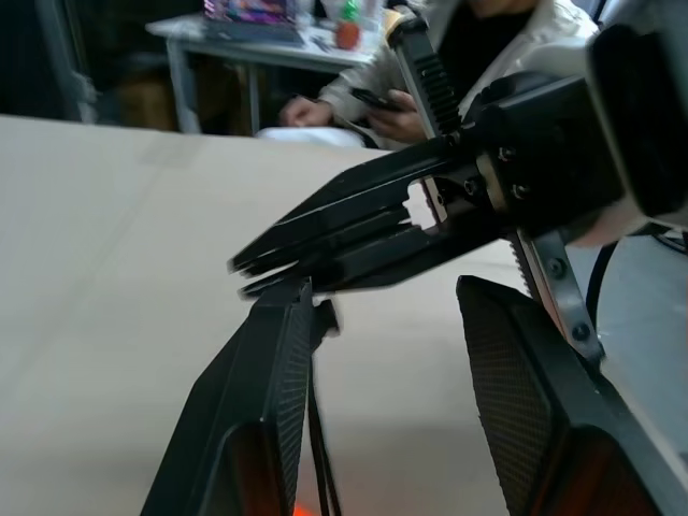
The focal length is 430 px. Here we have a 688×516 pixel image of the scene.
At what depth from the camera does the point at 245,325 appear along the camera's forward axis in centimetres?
7.6

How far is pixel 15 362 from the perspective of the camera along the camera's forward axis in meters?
0.248

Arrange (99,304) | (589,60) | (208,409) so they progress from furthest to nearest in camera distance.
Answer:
1. (99,304)
2. (589,60)
3. (208,409)

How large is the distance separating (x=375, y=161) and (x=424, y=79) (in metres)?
0.039

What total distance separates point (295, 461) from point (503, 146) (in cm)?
8.6

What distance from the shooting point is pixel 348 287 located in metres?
0.110

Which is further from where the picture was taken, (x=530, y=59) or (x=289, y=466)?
(x=530, y=59)

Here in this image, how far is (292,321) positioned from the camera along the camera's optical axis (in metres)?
0.079

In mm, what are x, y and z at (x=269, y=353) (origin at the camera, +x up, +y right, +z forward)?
(-15, -12, 68)

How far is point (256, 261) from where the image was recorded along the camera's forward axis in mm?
107

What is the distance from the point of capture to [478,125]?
0.109 m

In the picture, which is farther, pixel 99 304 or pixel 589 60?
pixel 99 304

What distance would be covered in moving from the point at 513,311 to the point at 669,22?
0.060 m

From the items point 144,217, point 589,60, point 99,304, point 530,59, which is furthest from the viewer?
point 144,217

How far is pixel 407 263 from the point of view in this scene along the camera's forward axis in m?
0.114

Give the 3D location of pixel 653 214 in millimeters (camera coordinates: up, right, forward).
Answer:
(10, 66, 90)

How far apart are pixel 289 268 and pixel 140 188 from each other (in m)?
0.380

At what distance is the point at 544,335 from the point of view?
72 mm

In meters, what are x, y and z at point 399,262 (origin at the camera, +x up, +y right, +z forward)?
(-0.001, 0.014, 0.113)

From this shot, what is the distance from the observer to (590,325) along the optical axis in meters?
0.116

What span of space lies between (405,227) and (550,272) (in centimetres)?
4.0
